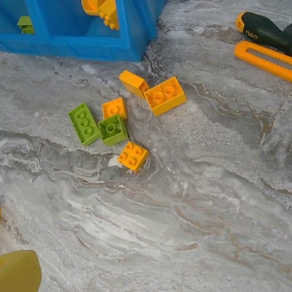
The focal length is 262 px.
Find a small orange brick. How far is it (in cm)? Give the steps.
Location: (132, 156)
Endpoints: (122, 150), (144, 163)
Apparent size = √((144 − 122)² + (163 − 150)²) = 26 px
Real size ≈ 3.4 cm
Distance from the camera = focal length × real size ÷ apparent size = 262 × 3.4 ÷ 26 = 34.3 cm
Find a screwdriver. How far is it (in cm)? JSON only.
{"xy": [267, 31], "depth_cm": 33.0}
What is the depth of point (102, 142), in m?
0.374
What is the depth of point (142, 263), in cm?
30.3
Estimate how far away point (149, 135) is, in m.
0.356
